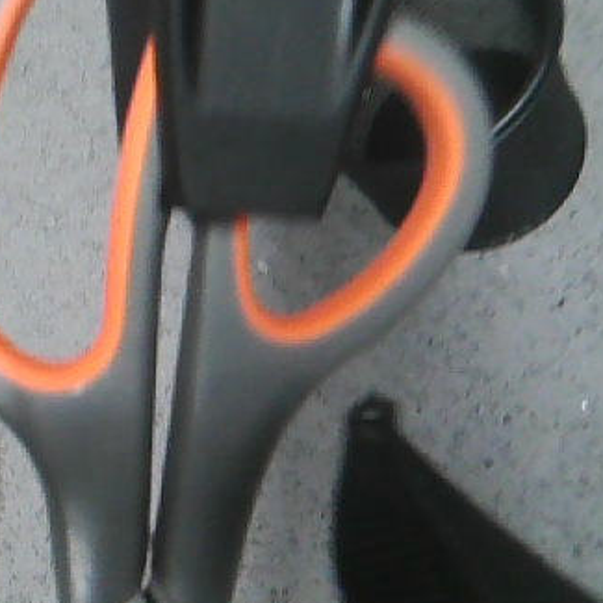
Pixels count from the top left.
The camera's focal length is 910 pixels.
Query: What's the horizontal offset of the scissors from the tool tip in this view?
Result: 0.3cm left
